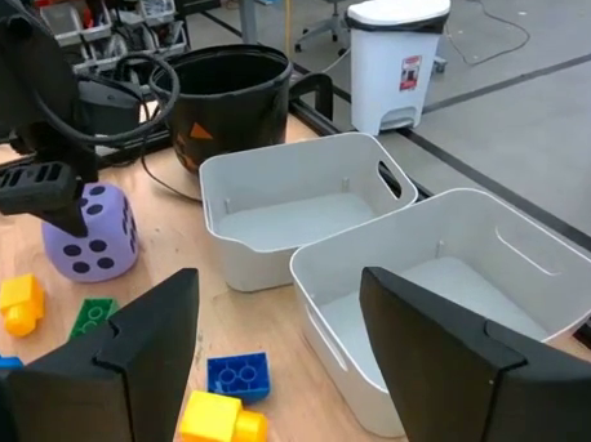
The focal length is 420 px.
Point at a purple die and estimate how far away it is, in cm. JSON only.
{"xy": [90, 259], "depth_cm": 41.8}
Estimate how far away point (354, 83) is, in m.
2.101
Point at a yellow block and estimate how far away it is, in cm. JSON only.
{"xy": [22, 294], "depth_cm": 40.1}
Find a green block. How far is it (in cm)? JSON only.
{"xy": [100, 304], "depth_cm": 39.5}
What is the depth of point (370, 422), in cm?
28.6
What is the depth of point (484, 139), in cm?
205.8
